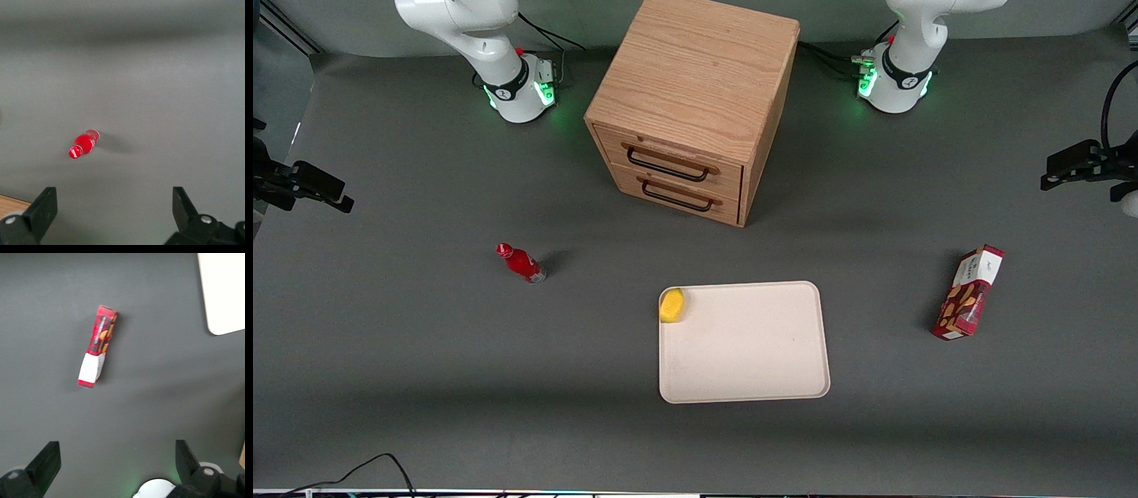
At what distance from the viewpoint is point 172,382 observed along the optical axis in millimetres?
623

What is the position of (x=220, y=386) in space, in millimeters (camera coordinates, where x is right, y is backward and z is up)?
(318, -625, -35)

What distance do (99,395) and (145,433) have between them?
0.205m

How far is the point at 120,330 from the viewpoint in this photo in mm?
587

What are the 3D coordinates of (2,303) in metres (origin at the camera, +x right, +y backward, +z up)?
(-0.337, -0.571, 0.203)

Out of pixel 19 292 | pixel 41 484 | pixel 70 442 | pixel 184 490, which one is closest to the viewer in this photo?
pixel 184 490

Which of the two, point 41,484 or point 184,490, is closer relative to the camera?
point 184,490

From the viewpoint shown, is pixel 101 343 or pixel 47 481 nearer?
pixel 47 481

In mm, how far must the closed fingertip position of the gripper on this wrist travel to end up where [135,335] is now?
461

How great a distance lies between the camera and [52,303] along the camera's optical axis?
0.572 meters

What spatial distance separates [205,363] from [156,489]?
0.470m

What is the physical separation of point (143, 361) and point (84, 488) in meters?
0.524

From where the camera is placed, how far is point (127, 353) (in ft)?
1.974

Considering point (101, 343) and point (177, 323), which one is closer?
point (101, 343)

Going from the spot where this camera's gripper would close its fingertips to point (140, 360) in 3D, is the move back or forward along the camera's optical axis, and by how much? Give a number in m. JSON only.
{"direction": "forward", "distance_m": 0.444}

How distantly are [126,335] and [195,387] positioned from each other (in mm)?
274

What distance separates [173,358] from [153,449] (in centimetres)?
32.8

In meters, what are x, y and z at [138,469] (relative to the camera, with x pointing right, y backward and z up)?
(0.060, -0.710, -0.340)

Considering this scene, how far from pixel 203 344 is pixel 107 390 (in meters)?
0.331

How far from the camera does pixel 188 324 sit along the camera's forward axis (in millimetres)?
576

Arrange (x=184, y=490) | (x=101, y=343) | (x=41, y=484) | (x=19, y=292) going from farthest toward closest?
(x=19, y=292), (x=101, y=343), (x=41, y=484), (x=184, y=490)

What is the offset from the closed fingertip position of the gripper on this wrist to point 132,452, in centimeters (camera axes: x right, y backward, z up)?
(4.0, -52.9, -21.8)

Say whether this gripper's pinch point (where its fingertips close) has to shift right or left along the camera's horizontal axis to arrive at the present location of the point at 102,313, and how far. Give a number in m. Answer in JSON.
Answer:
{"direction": "left", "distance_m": 0.044}

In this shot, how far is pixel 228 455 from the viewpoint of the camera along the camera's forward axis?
27.24 inches

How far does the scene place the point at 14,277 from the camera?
1.815 ft

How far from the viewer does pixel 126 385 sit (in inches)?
24.73

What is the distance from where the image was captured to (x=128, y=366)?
2.009 feet
